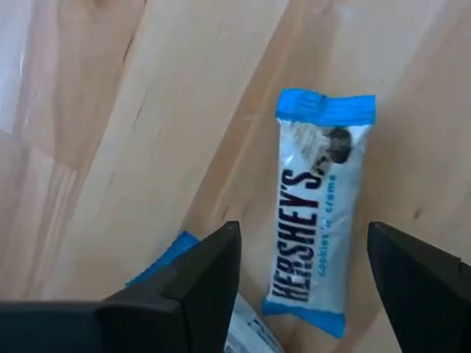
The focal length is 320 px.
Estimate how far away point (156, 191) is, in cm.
13.0
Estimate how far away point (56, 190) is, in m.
0.134
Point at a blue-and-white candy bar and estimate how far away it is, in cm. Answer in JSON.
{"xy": [315, 211], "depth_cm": 10.8}
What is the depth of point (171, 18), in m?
0.114
